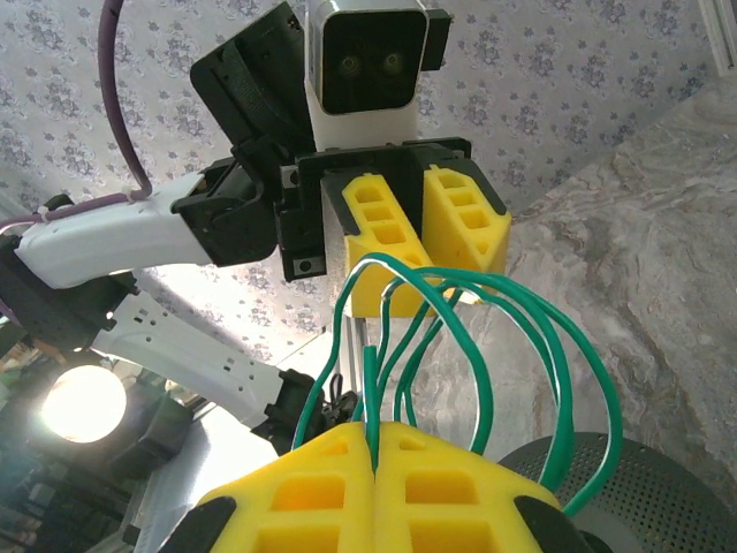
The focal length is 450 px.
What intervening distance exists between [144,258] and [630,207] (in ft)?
1.852

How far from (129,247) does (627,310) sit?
19.06 inches

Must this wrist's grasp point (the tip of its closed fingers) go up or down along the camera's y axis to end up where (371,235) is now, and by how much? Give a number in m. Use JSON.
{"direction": "up", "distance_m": 0.050}

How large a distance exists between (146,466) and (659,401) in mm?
906

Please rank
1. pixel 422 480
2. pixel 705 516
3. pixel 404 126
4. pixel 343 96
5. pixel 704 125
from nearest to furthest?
pixel 422 480
pixel 343 96
pixel 404 126
pixel 705 516
pixel 704 125

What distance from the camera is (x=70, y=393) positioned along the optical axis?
0.765 metres

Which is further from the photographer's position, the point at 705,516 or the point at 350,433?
the point at 705,516

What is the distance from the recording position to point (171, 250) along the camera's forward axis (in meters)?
0.341

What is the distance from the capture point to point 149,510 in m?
0.824

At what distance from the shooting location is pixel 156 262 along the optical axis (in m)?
0.353

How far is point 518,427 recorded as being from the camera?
1.534 feet

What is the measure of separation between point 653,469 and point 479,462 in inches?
12.05

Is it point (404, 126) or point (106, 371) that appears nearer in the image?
point (404, 126)

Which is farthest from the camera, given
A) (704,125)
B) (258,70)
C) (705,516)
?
(704,125)

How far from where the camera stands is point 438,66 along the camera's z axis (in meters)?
0.192

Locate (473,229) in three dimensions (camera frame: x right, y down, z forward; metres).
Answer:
(0.039, -0.018, 0.168)

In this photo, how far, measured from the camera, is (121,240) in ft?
1.146

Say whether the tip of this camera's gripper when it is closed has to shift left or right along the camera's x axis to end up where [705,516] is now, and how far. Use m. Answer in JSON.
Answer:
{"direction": "right", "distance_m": 0.202}

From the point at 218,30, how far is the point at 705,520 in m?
0.718

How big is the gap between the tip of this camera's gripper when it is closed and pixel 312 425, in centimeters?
46.7

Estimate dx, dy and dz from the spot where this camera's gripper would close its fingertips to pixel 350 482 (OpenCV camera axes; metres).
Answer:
(-0.004, -0.004, -0.025)

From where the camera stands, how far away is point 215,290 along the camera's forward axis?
2.688 ft

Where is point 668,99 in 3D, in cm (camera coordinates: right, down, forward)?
(47.6, -28.3, 71.0)

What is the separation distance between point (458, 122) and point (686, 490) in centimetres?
56.5

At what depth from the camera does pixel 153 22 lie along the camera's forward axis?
59.6 centimetres

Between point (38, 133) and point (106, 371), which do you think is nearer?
point (38, 133)

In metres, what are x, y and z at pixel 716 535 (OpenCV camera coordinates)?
(0.204, 0.152, 0.263)
